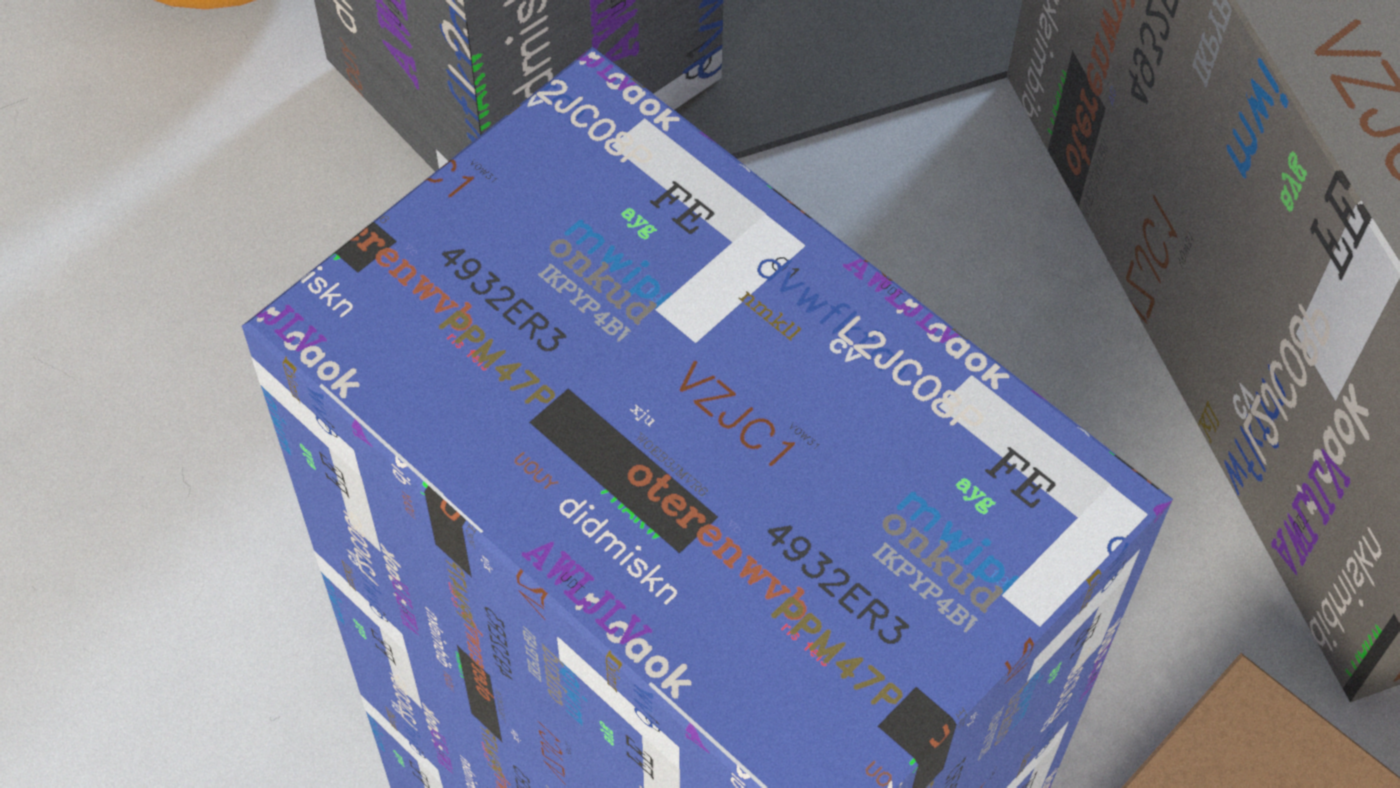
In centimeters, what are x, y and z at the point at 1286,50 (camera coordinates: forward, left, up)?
(40.4, -10.7, 6.3)

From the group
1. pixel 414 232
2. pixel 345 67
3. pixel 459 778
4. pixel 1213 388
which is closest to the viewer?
pixel 414 232

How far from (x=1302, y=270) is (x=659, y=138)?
16.4 centimetres

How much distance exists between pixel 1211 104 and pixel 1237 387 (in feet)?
0.206

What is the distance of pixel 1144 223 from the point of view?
47.9cm

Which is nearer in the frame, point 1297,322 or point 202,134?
point 1297,322

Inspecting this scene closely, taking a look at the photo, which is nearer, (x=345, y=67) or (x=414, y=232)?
(x=414, y=232)

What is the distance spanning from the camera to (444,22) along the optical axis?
451mm

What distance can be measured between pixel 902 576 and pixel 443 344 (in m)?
0.066

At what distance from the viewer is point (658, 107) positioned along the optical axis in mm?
305

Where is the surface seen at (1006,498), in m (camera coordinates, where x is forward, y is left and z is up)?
(0.275, -0.038, -0.013)

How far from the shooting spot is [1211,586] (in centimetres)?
46.6

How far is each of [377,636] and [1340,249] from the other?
185 mm

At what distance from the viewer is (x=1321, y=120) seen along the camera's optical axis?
396 millimetres

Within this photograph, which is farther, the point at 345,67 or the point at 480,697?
the point at 345,67

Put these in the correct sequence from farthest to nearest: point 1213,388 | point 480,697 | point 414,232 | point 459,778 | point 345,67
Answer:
1. point 345,67
2. point 1213,388
3. point 459,778
4. point 480,697
5. point 414,232

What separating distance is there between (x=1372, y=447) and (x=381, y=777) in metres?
0.203

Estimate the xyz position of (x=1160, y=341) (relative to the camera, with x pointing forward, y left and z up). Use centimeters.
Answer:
(49.1, -10.2, 1.2)

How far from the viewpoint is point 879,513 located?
0.274 metres

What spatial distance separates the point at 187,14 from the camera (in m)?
0.540

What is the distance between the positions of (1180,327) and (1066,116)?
0.059m

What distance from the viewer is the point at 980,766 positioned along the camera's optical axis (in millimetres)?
295

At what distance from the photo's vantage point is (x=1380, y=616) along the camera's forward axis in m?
0.427
